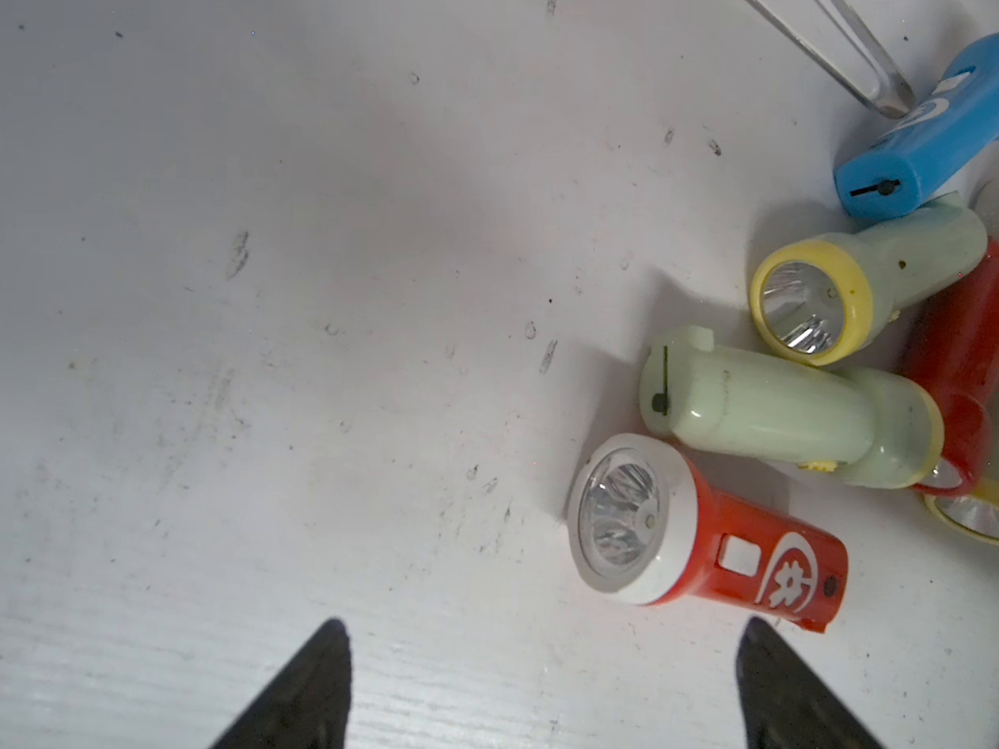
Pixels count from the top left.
**Question:** If the gripper shifted slightly right, as seen from its camera, would its distance to the red flashlight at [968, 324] become larger or smaller?
**Answer:** smaller

**Question:** If a conveyor moved the red flashlight sideways until it reached the gripper, would it carry the red flashlight left or right in the camera image?
**Answer:** left

